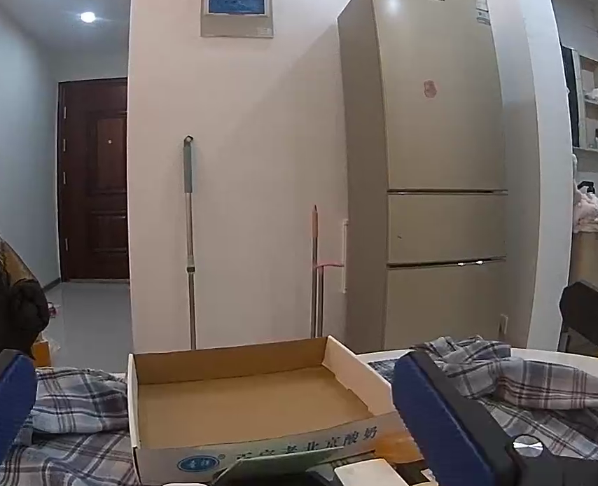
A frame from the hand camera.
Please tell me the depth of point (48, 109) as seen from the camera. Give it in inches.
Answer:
About 142.9 inches from the camera.
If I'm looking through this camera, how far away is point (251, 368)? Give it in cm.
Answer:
Depth: 48.6 centimeters.
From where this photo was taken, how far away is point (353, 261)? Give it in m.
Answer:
1.806 meters.
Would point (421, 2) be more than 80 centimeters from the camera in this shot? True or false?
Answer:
true
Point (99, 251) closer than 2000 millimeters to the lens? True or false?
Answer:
false
